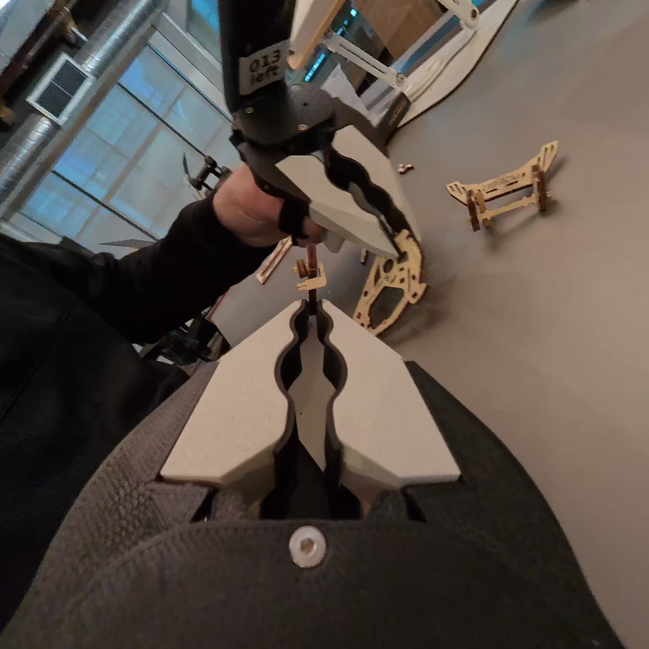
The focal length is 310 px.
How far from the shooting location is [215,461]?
0.065 metres

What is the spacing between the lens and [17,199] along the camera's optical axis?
3.870 metres

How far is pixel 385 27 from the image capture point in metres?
2.928

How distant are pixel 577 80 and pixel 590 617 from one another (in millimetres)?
285

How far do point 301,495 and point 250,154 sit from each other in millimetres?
227

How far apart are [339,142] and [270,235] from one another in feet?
0.347

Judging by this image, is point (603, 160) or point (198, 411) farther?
point (603, 160)

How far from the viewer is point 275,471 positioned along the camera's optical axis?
0.069 metres

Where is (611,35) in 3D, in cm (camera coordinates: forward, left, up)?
(21.0, -18.0, 18.3)

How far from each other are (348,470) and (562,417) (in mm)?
88

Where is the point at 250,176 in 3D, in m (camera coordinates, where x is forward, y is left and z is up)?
(0.251, 0.061, 0.119)

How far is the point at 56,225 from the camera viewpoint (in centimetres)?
420.0

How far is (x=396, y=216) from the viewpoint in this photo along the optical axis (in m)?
0.200

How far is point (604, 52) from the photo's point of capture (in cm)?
20.6

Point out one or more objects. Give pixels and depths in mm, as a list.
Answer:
- small wooden sub-assembly (304,272): 132 mm

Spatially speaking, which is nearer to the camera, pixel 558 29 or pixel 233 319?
pixel 558 29

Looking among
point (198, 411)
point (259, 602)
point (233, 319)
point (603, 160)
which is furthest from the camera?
point (233, 319)

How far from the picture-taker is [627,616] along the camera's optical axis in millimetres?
78
